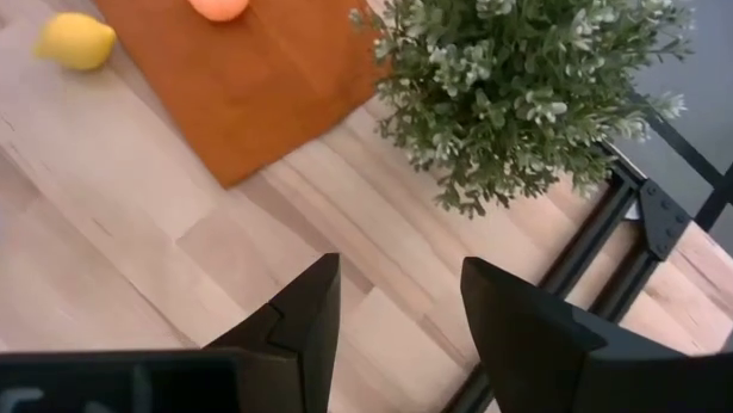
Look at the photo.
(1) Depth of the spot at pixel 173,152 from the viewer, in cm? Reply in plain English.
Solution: The camera is separated from the spot at pixel 173,152 by 34.1 cm.
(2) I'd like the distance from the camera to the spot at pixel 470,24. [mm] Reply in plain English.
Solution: In camera coordinates, the spot at pixel 470,24 has a depth of 223 mm.
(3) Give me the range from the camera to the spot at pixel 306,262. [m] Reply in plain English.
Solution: The spot at pixel 306,262 lies at roughly 0.344 m from the camera.
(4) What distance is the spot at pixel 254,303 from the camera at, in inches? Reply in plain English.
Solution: The spot at pixel 254,303 has a depth from the camera of 13.0 in.
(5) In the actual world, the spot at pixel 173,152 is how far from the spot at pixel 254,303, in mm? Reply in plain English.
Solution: Going straight from the spot at pixel 173,152 to the spot at pixel 254,303 covers 153 mm.
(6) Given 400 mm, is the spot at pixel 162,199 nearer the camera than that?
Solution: yes
